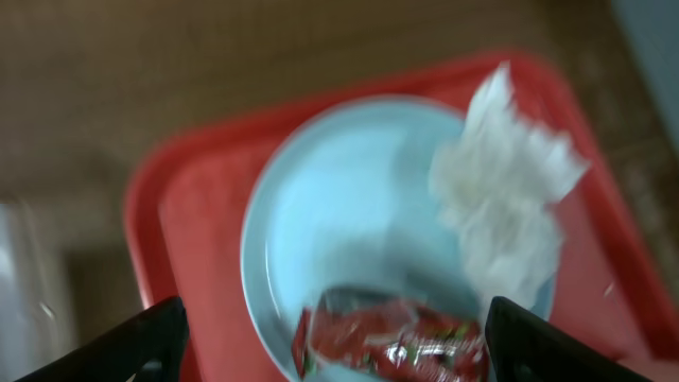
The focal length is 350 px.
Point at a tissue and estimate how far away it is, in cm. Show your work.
Location: (507, 170)
Edge pixels: (475, 94), (549, 279)
Span in the image = sqrt((549 - 475)^2 + (279 - 94)^2) = 199 px
Real span: about 11.2 cm
Depth = focal length * real span / span in the image = 350 * 11.2 / 199 = 19.7 cm
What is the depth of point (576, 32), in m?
0.259
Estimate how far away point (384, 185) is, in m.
0.213
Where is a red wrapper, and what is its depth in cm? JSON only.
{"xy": [393, 340], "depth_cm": 15.6}
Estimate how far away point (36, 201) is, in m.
0.191
